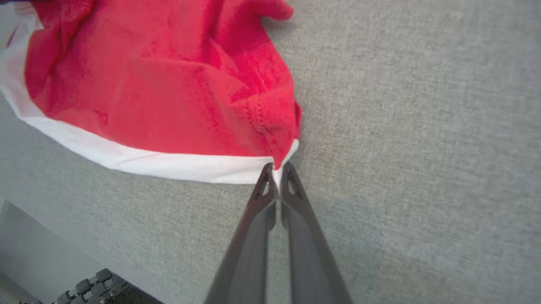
How far back from the lens is the garment at [169, 106], in millimeters?
Answer:
115
Depth to pixel [478, 91], please. Report lengths in millimeters.
Answer:
92
Depth to pixel [490, 132], please. Report lengths in millimeters.
Answer:
89
Is pixel [482, 122] out past 50 millimetres from the camera? Return a boolean.
Answer:
true
